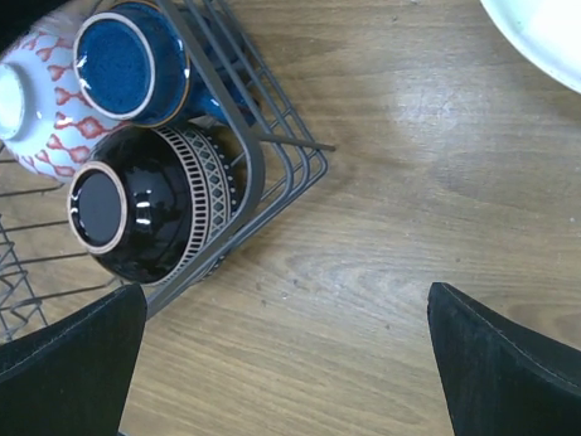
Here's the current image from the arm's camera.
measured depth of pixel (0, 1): 0.224 m
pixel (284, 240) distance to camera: 0.322 m
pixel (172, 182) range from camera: 0.279 m
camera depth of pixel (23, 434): 0.086 m
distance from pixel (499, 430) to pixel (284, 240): 0.235 m
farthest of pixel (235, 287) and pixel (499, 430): Pixel (235, 287)
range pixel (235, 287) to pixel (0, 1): 0.210 m
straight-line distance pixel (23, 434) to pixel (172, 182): 0.202 m
